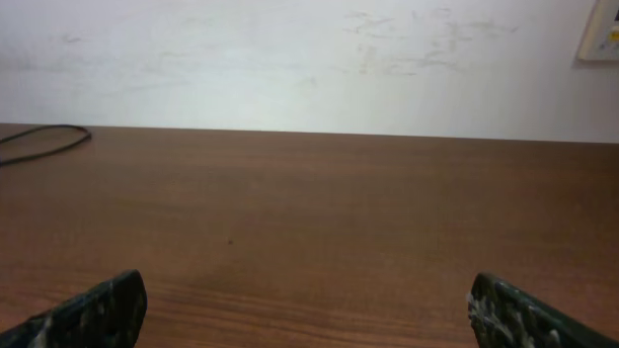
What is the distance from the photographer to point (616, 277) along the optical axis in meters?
0.311

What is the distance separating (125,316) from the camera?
0.085m

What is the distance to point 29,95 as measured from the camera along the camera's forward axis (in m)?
0.670

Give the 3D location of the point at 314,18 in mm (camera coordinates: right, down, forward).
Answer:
(8, -252, 531)

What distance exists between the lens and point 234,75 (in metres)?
0.594

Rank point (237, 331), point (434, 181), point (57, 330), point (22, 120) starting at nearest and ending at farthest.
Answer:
point (57, 330) < point (237, 331) < point (434, 181) < point (22, 120)

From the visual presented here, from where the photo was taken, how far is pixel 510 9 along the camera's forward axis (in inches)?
19.28

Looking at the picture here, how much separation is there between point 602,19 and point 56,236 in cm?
78.3

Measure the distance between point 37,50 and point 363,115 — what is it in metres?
0.630

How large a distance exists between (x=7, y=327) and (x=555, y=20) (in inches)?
29.58

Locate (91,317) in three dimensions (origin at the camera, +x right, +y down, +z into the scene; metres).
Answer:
(-0.048, 0.032, 0.072)

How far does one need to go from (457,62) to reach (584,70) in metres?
0.193

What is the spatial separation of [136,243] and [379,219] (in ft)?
0.924

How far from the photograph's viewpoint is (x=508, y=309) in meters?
0.078

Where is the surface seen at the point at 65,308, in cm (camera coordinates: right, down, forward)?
(-5.2, 2.9, 6.9)

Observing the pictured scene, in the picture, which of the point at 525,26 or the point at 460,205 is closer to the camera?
the point at 460,205

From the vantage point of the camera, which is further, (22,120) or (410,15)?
(22,120)

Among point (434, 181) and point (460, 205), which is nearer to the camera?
point (460, 205)

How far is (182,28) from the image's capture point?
56.7 centimetres

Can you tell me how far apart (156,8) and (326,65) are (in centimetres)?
30.6

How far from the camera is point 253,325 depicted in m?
0.275

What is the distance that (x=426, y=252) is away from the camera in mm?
345

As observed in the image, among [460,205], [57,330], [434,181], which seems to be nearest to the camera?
[57,330]
